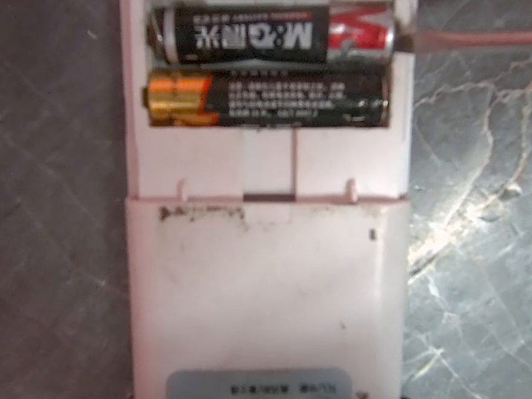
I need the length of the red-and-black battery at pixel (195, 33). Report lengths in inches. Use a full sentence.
At its longest, the red-and-black battery at pixel (195, 33) measures roughly 1.7 inches.
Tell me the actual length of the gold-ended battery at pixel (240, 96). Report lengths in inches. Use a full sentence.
The estimate for the length of the gold-ended battery at pixel (240, 96) is 1.7 inches.
